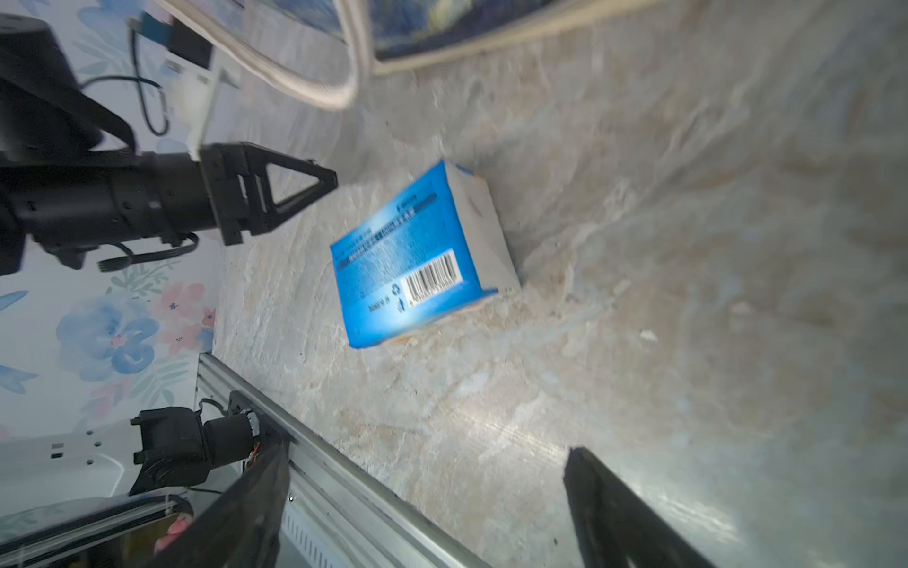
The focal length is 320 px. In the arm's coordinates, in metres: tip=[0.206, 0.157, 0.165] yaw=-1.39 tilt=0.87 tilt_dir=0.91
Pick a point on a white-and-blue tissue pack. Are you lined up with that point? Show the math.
White-and-blue tissue pack: at (423, 261)
Where the gripper would land if it went straight down: (582, 391)
Error right in the image ≈ -0.085 m
Error up in the image ≈ 0.085 m
Image right, in the arm's axes = (cos(yaw), sin(yaw)) = (cos(-1.39), sin(-1.39)) = (0.180, -0.984)
Image up, in the arm's axes = (-sin(yaw), cos(yaw)) = (0.984, 0.180)
Move = error right * image right + error up * image up = -0.085 * (0.180, -0.984) + 0.085 * (0.984, 0.180) = (0.068, 0.099) m
New position = tip + move = (0.206, 0.157) + (0.068, 0.099) = (0.274, 0.256) m
Distance to move = sqrt(0.068^2 + 0.099^2) = 0.120 m
Lined up (within 0.02 m)? 0.120 >= 0.02, so no
